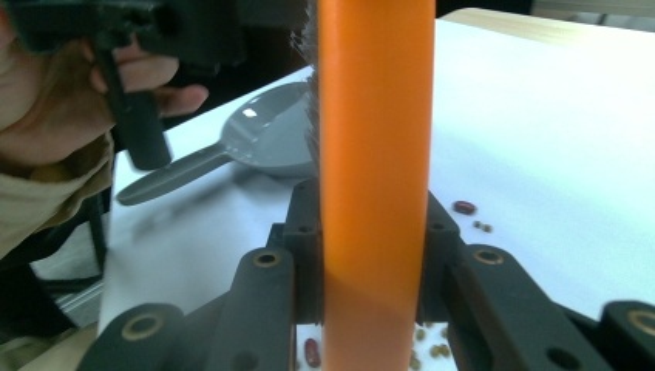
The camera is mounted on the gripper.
> Which one is deeper in the image, point 535,51 or point 405,186?
Depth comparison of point 405,186 and point 535,51: the farther is point 535,51.
> What's the z-distance of point 133,254 from the camera?
The distance between the lens and point 133,254 is 11.6 in.
> How far away does point 638,340 sit from the point where this was shot?
The distance from the camera to point 638,340 is 2.0 in.
> How far is point 42,31 from point 638,340?
Point 638,340 lies at a distance from point 42,31 of about 6.5 in.
> Point 42,31 is how far from the camera?
The depth at point 42,31 is 4.2 in.
> What's the z-distance of point 138,279 from the camera?
In this image, the depth of point 138,279 is roughly 10.6 in.
